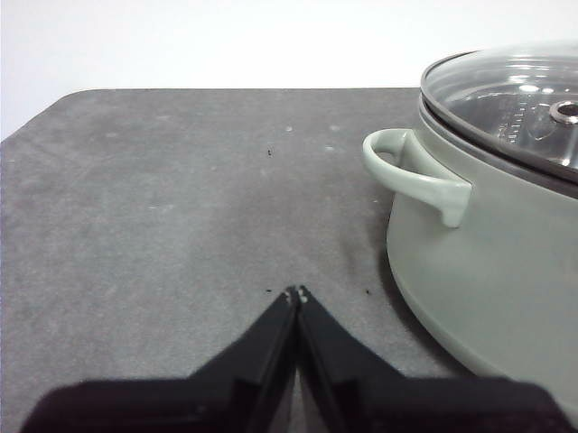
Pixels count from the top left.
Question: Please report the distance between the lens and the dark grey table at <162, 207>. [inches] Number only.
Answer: 15.5

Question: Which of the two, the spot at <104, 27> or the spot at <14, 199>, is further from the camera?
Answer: spot at <104, 27>

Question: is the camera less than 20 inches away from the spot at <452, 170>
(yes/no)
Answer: yes

